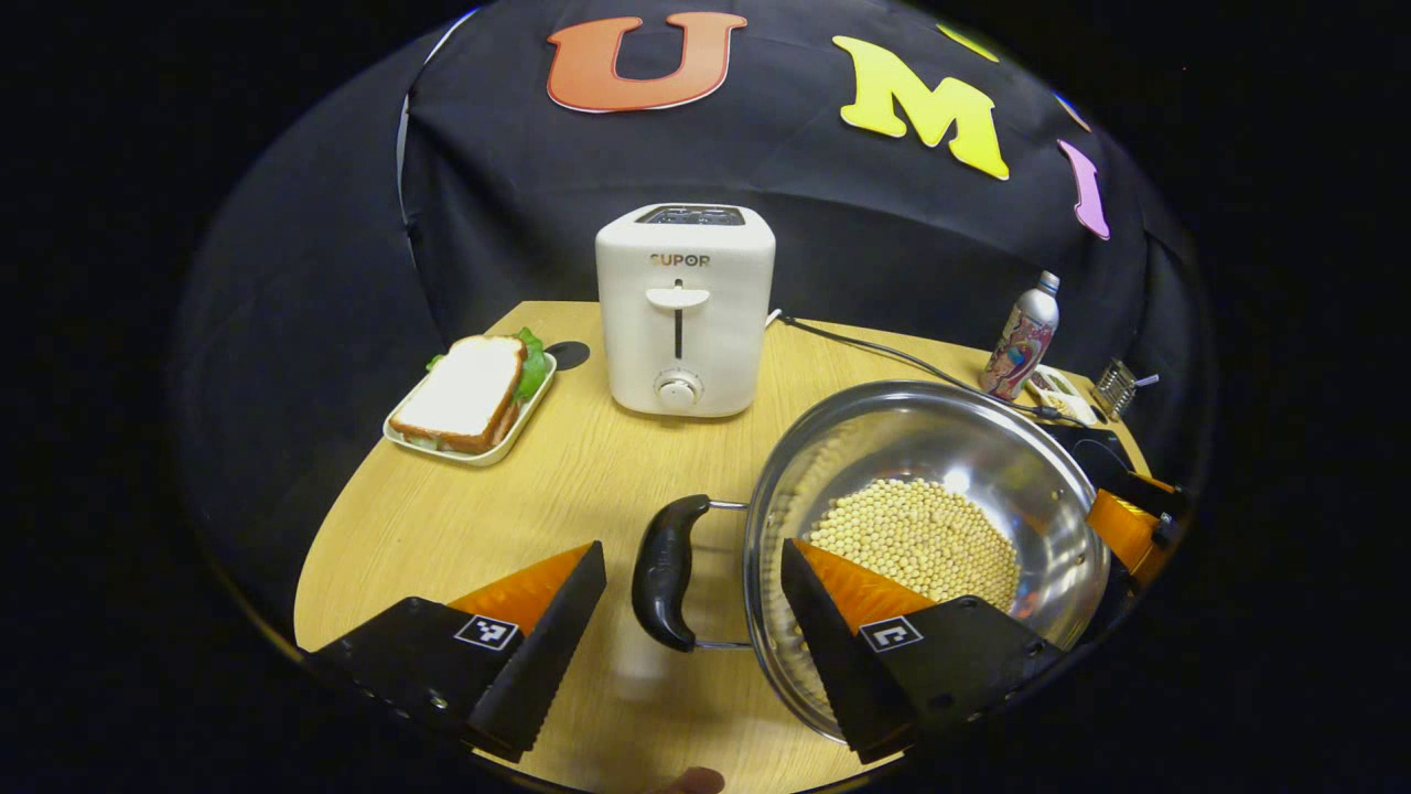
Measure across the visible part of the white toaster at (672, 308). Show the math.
Actual size ≈ 10.9 cm
Opposite edges: (601, 305), (766, 313)
Size in the image = √((766 - 601)² + (313 - 305)²) = 165 px
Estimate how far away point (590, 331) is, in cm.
38.4
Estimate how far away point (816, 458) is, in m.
0.188
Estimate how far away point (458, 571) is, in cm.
15.4
